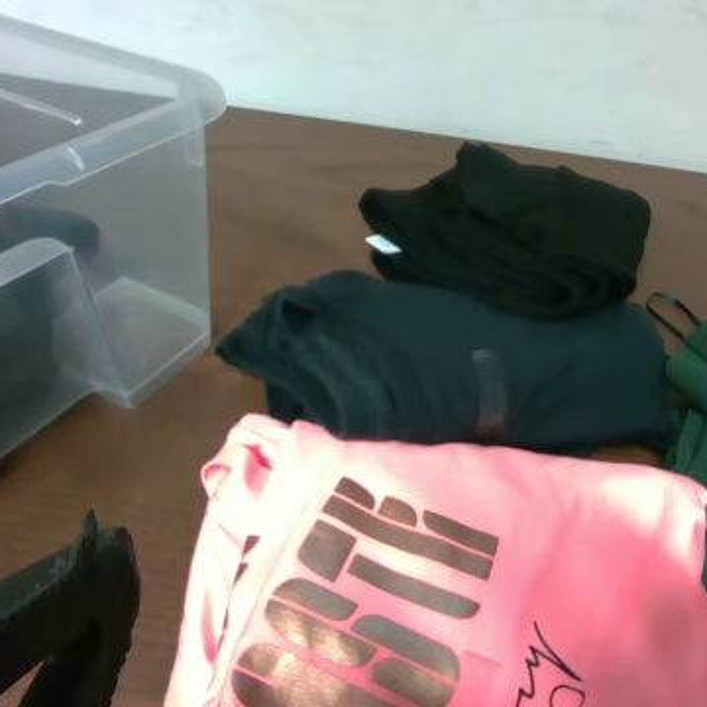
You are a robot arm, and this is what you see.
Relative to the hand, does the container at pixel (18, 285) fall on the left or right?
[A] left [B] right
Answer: A
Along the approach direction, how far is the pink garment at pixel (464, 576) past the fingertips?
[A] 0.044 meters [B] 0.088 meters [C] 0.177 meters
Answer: B
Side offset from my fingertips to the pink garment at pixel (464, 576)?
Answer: 0.004 meters right
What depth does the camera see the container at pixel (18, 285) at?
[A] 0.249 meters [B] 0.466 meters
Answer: A
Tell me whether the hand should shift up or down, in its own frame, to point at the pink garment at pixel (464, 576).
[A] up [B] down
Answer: B
